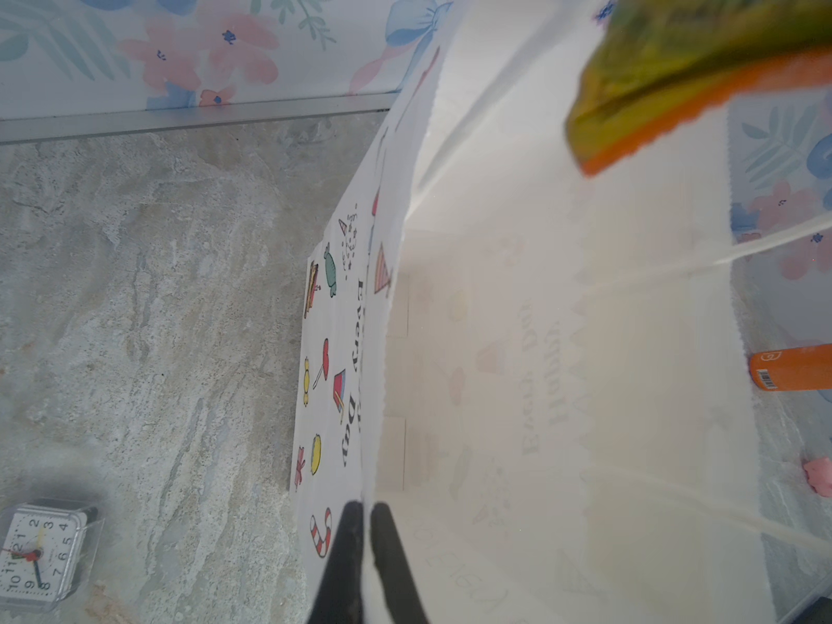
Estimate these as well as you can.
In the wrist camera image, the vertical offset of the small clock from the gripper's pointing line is 157 millimeters down.
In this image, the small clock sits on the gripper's left.
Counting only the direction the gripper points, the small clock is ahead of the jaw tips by 103 millimeters.
